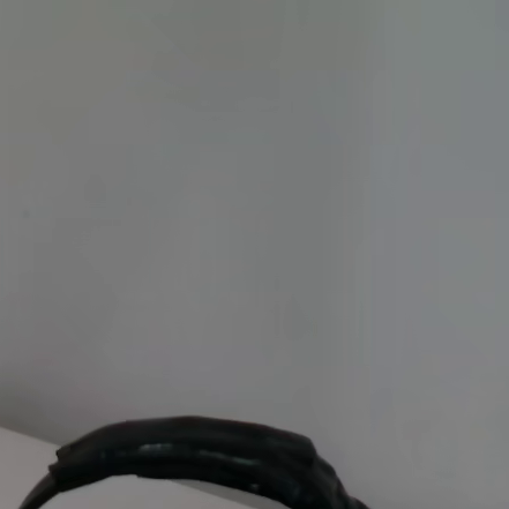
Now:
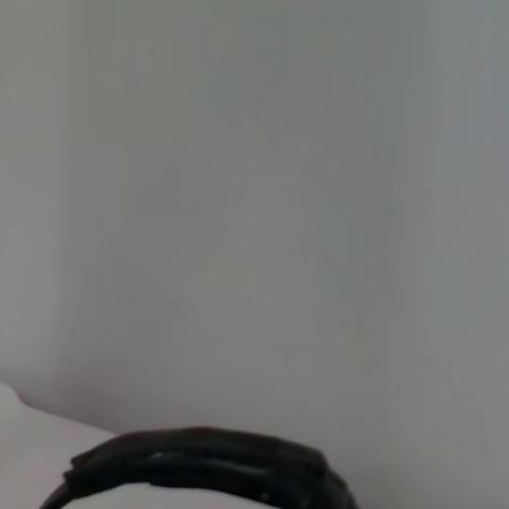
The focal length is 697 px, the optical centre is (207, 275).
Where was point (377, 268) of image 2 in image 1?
[316, 278]
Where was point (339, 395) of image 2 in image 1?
[275, 404]
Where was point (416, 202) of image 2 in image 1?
[356, 213]
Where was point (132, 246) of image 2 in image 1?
[62, 246]
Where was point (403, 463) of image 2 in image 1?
[336, 473]
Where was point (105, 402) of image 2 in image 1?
[32, 407]
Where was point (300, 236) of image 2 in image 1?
[239, 242]
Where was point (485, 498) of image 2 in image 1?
[416, 508]
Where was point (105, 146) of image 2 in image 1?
[34, 139]
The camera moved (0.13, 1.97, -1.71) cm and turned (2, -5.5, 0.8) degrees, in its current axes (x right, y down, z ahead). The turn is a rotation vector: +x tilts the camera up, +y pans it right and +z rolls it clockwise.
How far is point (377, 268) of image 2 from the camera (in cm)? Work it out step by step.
Same point in image 1: (316, 278)
Lens distortion: small
With the camera's turn undone = (316, 278) rotated by (-2, 5.5, -0.8) degrees = (386, 301)
Parallax in y = 301 - 268 = 33 px
Pixels from centre = 301 - 275 = 26 px
Depth = (focal length * move down - pixels from centre * move ahead) / parallax = (697 * 1.97 - 26 * (-1.71)) / 33 = (1373.09 - (-44.46)) / 33 = 1417.55 / 33 = 43.0 cm
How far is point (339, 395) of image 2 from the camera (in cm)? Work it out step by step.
Same point in image 1: (275, 404)
Lens distortion: small
With the camera's turn undone = (275, 404) rotated by (-2, 5.5, -0.8) degrees = (346, 430)
Parallax in y = 430 - 395 = 35 px
Pixels from centre = 430 - 275 = 155 px
Depth = (focal length * move down - pixels from centre * move ahead) / parallax = (697 * 1.97 - 155 * (-1.71)) / 35 = (1373.09 - (-265.05)) / 35 = 1638.14 / 35 = 46.8 cm
